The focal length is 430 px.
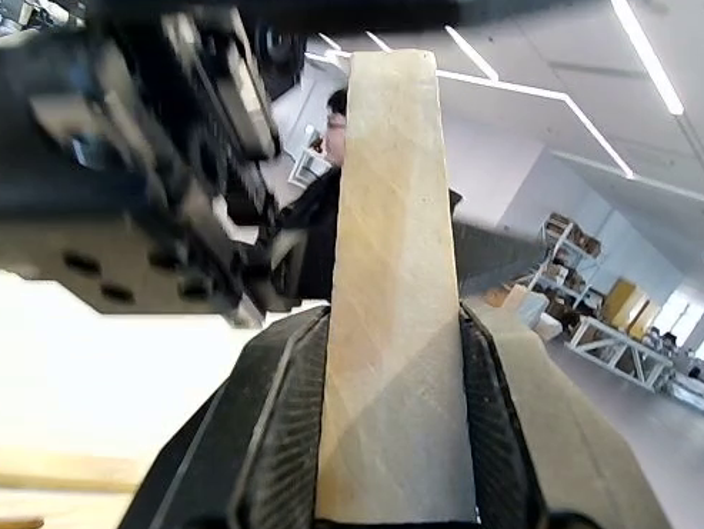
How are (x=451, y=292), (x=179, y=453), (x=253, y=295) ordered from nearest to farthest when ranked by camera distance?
(x=179, y=453) < (x=451, y=292) < (x=253, y=295)

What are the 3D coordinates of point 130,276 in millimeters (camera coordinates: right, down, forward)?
(-58, 3, 119)

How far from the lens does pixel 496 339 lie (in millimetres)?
71

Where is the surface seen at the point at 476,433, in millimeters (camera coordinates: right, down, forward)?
(22, 30, 73)

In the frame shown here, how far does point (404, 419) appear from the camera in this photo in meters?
0.08

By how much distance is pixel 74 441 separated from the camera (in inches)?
13.42

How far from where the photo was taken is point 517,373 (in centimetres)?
6.3

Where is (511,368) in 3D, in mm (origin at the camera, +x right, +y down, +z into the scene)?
(25, 16, 64)

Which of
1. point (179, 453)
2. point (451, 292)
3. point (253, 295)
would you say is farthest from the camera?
point (253, 295)

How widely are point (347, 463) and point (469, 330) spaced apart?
3.4 centimetres

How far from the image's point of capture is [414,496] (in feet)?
0.24

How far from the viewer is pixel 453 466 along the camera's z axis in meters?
0.08

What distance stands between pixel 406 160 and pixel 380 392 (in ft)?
0.21

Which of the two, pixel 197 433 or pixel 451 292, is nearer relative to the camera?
pixel 197 433

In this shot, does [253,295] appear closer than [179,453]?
No

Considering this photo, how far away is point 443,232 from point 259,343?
54 millimetres

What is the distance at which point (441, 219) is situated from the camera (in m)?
0.11

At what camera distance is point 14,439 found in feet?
1.05

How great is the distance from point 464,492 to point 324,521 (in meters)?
0.03

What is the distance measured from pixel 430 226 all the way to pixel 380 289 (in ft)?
0.07

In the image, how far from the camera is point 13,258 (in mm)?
124
